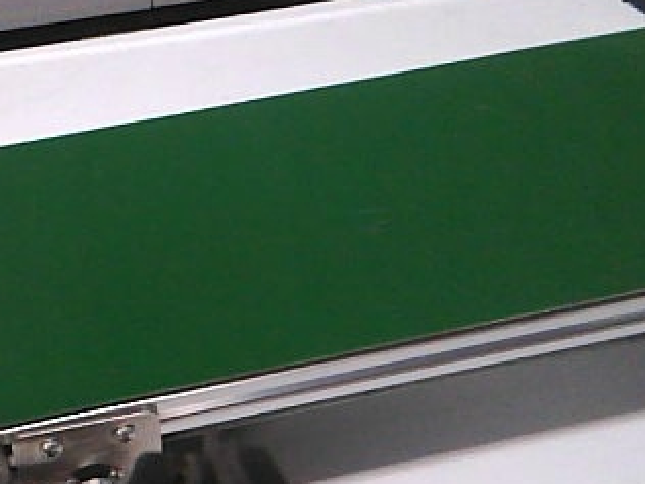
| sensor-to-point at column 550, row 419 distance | 16.0 in |
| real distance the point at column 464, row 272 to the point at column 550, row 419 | 3.1 in |
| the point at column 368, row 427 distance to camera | 15.8 in |
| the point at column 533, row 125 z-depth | 17.0 in |
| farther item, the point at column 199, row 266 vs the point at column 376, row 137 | the point at column 376, row 137 |
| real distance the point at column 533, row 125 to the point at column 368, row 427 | 5.6 in |
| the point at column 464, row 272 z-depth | 14.6 in |
